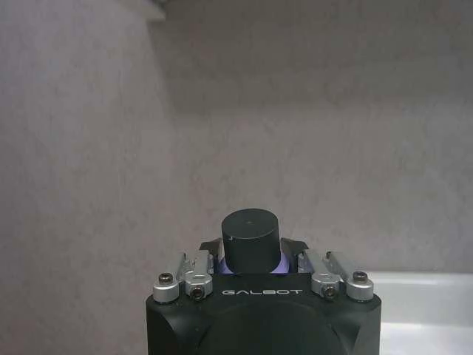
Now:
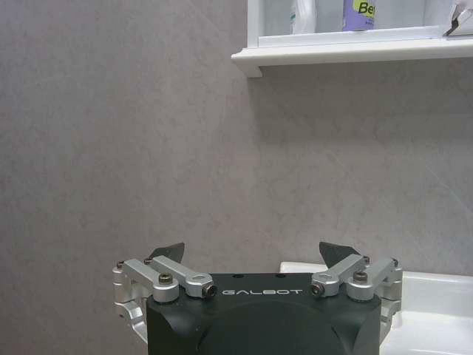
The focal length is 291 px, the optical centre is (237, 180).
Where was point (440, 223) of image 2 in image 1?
[414, 210]
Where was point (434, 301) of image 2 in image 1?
[407, 309]
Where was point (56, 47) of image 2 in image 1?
out of view
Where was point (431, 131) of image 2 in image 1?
[402, 86]
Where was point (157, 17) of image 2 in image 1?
out of view
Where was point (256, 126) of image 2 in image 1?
[167, 91]
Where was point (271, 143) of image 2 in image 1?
[189, 114]
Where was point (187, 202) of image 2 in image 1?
[91, 198]
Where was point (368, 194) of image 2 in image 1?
[320, 176]
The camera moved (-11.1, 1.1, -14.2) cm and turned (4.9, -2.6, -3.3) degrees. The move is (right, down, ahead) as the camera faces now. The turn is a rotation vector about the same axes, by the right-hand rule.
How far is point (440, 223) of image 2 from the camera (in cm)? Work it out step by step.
In image 1: (414, 210)
Lens distortion: small
Without the rotation = (414, 210) rotated by (-4.9, 2.6, 3.3) degrees = (432, 248)
Parallax in y = 248 - 223 = 25 px
Pixels from centre = 248 - 180 = 68 px
Depth = (focal length × move down - pixels from centre × move ahead) / parallax = (291 × 1.1 - 68 × (-14.2)) / 25 = (320.1 - (-965.6)) / 25 = 1285.7 / 25 = 51.4 cm
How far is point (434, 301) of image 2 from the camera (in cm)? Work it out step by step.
In image 1: (407, 309)
Lens distortion: small
Without the rotation = (407, 309) rotated by (-4.9, 2.6, 3.3) degrees = (424, 355)
Parallax in y = 355 - 301 = 54 px
Pixels from centre = 355 - 180 = 175 px
Depth = (focal length × move down - pixels from centre × move ahead) / parallax = (291 × 1.1 - 175 × (-14.2)) / 54 = (320.1 - (-2485)) / 54 = 2805.1 / 54 = 51.9 cm
